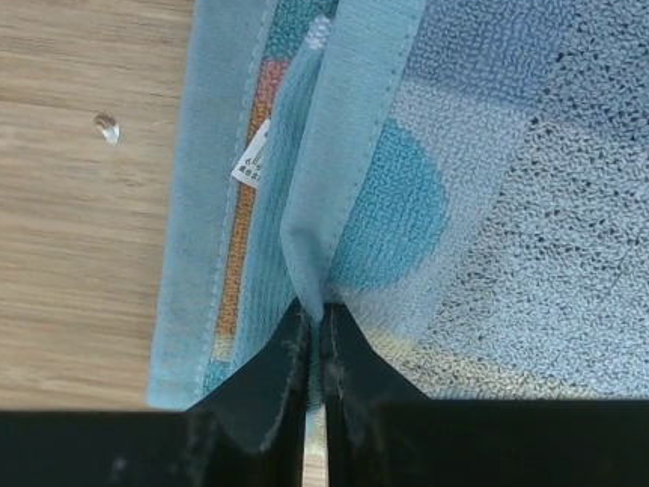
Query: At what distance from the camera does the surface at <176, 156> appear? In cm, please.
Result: 13.7 cm
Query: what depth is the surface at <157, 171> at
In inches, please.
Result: 5.7 in
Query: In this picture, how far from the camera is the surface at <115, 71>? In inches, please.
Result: 5.3 in
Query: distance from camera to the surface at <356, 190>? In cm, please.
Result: 13.5 cm
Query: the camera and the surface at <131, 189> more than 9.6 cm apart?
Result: Yes
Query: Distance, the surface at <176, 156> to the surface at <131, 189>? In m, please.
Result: 0.018 m
